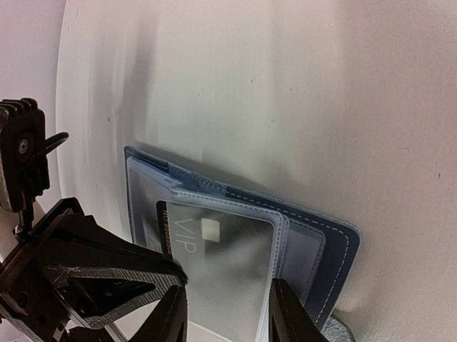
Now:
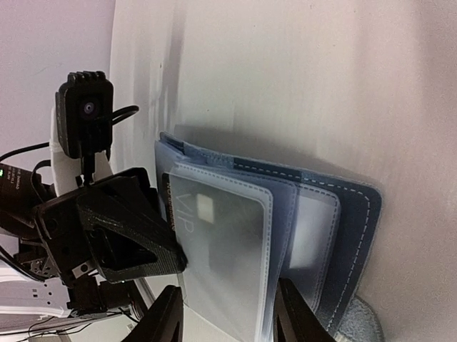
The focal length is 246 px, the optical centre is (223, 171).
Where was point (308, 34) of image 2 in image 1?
[249, 108]
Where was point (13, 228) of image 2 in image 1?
out of view
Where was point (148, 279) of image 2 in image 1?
[117, 322]
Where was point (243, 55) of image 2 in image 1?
[189, 122]
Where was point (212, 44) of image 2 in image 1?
[158, 106]
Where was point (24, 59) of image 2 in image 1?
out of view
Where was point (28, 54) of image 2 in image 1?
out of view
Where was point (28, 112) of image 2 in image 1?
out of view
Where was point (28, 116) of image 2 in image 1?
out of view
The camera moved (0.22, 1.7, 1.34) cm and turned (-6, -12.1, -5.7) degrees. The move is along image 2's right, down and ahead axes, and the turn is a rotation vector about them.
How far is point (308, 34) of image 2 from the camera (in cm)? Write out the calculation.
Match in image 1: (249, 108)
Lens distortion: too large to triangulate
Depth by eye ≈ 7.8 cm
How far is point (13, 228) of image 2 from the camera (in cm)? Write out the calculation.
Match in image 1: out of view, so can't triangulate
Depth by eye ≈ 16.0 cm
